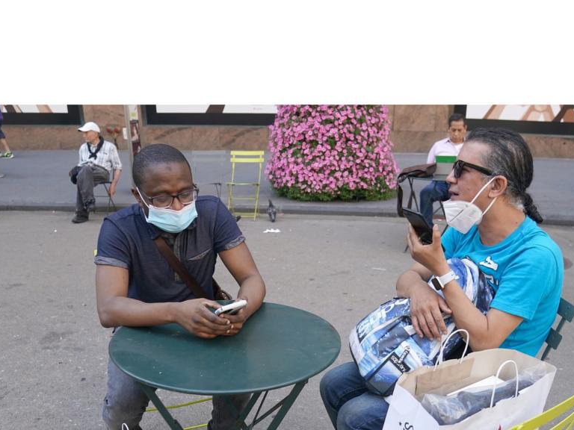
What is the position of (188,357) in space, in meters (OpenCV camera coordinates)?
(-0.35, 0.51, 1.86)

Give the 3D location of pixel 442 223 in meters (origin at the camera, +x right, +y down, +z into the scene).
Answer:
(2.04, 0.11, 6.70)

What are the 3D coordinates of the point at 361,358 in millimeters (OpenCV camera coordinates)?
(270, 522, 1865)

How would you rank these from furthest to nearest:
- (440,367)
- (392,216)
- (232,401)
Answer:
(392,216)
(232,401)
(440,367)

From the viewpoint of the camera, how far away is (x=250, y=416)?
2980 millimetres

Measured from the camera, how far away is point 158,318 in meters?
2.01

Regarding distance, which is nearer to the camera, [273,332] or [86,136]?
[273,332]

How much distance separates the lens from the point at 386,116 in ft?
26.8

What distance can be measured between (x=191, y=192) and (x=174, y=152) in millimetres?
183

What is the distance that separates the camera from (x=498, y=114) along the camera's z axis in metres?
12.9

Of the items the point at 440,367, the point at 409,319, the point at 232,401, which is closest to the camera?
the point at 440,367

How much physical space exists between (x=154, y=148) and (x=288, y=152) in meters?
6.04

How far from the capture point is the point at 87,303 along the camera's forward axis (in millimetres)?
4592

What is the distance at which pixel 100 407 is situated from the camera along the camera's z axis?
3107 millimetres

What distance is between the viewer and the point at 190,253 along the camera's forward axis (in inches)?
91.5

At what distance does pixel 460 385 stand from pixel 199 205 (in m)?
1.36

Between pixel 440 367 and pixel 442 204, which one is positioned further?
pixel 442 204

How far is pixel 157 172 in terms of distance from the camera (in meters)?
2.15

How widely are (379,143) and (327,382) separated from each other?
6290 mm

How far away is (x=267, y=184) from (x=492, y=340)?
8.13 m

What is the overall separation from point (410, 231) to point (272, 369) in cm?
71

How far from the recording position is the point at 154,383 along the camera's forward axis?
5.55 ft
